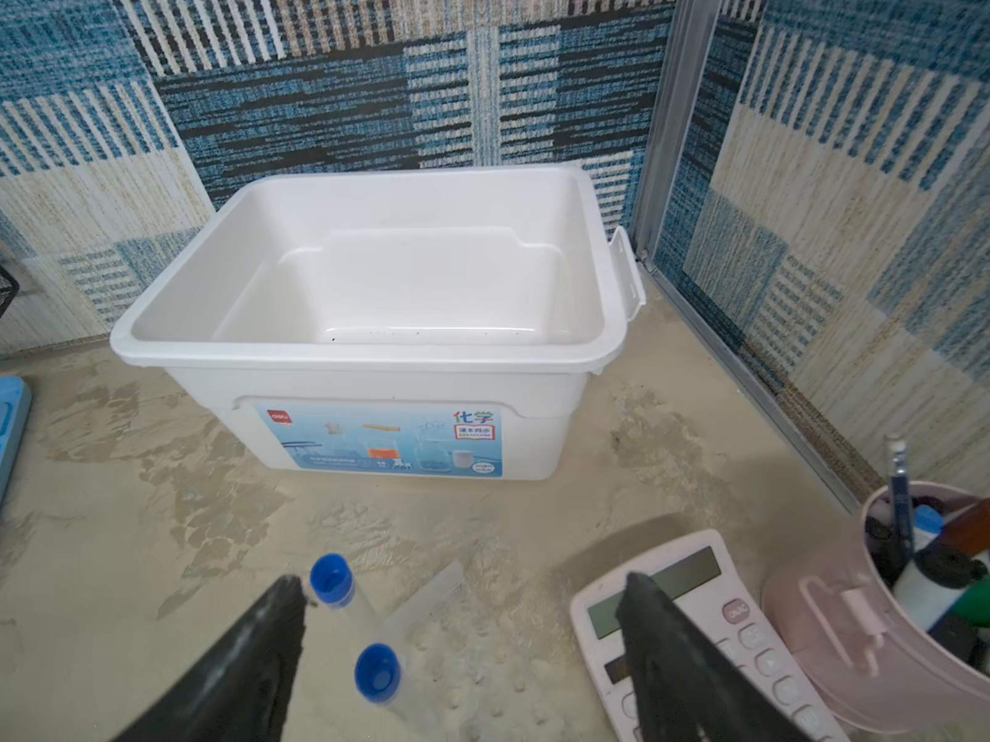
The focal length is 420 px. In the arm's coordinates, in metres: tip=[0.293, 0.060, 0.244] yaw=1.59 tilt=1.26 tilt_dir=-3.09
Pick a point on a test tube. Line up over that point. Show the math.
Test tube: pixel (385, 684)
Where the gripper would land: (496, 740)
Error right in the picture ≈ -0.033 m
Error up in the picture ≈ 0.000 m
Picture right, in the arm's axes = (cos(yaw), sin(yaw)) = (cos(1.59), sin(1.59)) = (-0.019, 1.000)
Picture up, in the arm's axes = (-sin(yaw), cos(yaw)) = (-1.000, -0.019)
Move = error right · picture right + error up · picture up = -0.033 · (-0.019, 1.000) + 0.000 · (-1.000, -0.019) = (0.001, -0.033) m
Goal = tip + move = (0.293, 0.060) + (0.001, -0.033) = (0.294, 0.027) m
Length of the move = √(0.001² + (-0.033)²) = 0.033 m
Lined up before moving (within 0.02 m)? 0.033 ≥ 0.02, so no
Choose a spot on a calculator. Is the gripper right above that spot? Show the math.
Calculator: pixel (690, 567)
Where the gripper would land: (496, 740)
Error right in the picture ≈ 0.135 m
Error up in the picture ≈ 0.077 m
Picture right, in the arm's axes = (cos(yaw), sin(yaw)) = (cos(1.59), sin(1.59)) = (-0.019, 1.000)
Picture up, in the arm's axes = (-sin(yaw), cos(yaw)) = (-1.000, -0.019)
Move = error right · picture right + error up · picture up = 0.135 · (-0.019, 1.000) + 0.077 · (-1.000, -0.019) = (-0.080, 0.134) m
Goal = tip + move = (0.293, 0.060) + (-0.080, 0.134) = (0.213, 0.194) m
Length of the move = √((-0.080)² + 0.134²) = 0.156 m
Lined up (within 0.02 m)? 0.156 ≥ 0.02, so no
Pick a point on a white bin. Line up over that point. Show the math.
White bin: pixel (389, 320)
Where the gripper would land: (496, 740)
Error right in the picture ≈ -0.103 m
Error up in the picture ≈ 0.355 m
Picture right, in the arm's axes = (cos(yaw), sin(yaw)) = (cos(1.59), sin(1.59)) = (-0.019, 1.000)
Picture up, in the arm's axes = (-sin(yaw), cos(yaw)) = (-1.000, -0.019)
Move = error right · picture right + error up · picture up = -0.103 · (-0.019, 1.000) + 0.355 · (-1.000, -0.019) = (-0.353, -0.110) m
Goal = tip + move = (0.293, 0.060) + (-0.353, -0.110) = (-0.060, -0.050) m
Length of the move = √((-0.353)² + (-0.110)²) = 0.370 m
Lined up before moving (within 0.02 m)? 0.370 ≥ 0.02, so no
